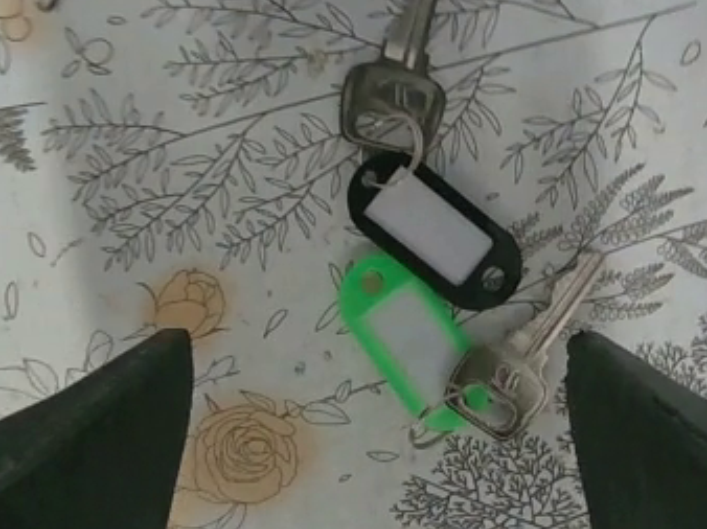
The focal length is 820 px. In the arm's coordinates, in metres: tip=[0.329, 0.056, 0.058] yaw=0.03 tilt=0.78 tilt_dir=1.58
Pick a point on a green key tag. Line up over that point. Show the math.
Green key tag: pixel (396, 316)
Spot straight below the gripper: (375, 309)
Error right in the picture: about 0.005 m
Error up in the picture: about -0.002 m
Picture right, in the arm's axes = (cos(yaw), sin(yaw)) = (cos(0.03), sin(0.03)) = (1.000, 0.030)
Picture up, in the arm's axes = (-sin(yaw), cos(yaw)) = (-0.030, 1.000)
Move = error right * picture right + error up * picture up = 0.005 * (1.000, 0.030) + (-0.002) * (-0.030, 1.000) = (0.005, -0.002) m
New position = tip + move = (0.329, 0.056) + (0.005, -0.002) = (0.334, 0.054) m
Distance to move = sqrt(0.005^2 + (-0.002)^2) = 0.005 m
Lined up before the move (within 0.02 m)? 0.005 < 0.02, so yes
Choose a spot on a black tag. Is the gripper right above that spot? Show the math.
Black tag: pixel (496, 274)
Spot straight below the gripper: (375, 309)
Error right in the picture: about 0.030 m
Error up in the picture: about 0.008 m
Picture right, in the arm's axes = (cos(yaw), sin(yaw)) = (cos(0.03), sin(0.03)) = (1.000, 0.030)
Picture up, in the arm's axes = (-sin(yaw), cos(yaw)) = (-0.030, 1.000)
Move = error right * picture right + error up * picture up = 0.030 * (1.000, 0.030) + 0.008 * (-0.030, 1.000) = (0.030, 0.009) m
New position = tip + move = (0.329, 0.056) + (0.030, 0.009) = (0.359, 0.065) m
Distance to move = sqrt(0.030^2 + 0.009^2) = 0.031 m
Lined up (within 0.02 m)? 0.031 >= 0.02, so no
